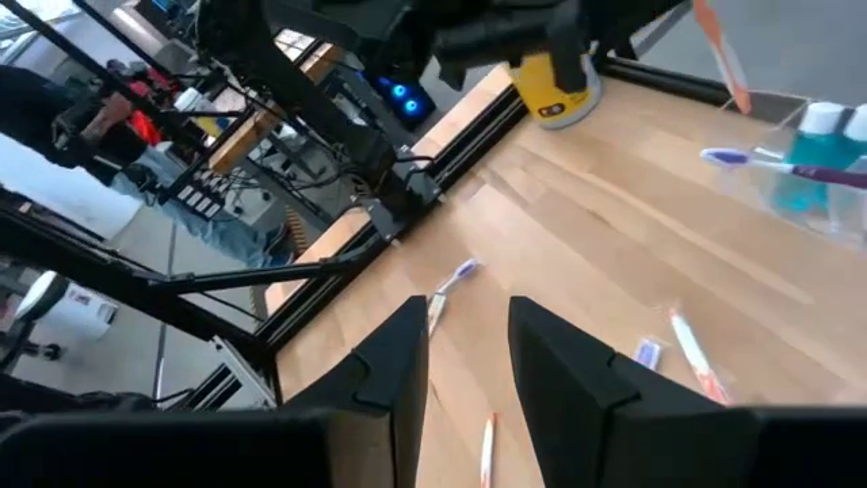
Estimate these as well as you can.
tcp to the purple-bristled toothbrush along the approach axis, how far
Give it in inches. 8.7 inches
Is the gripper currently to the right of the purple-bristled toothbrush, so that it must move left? no
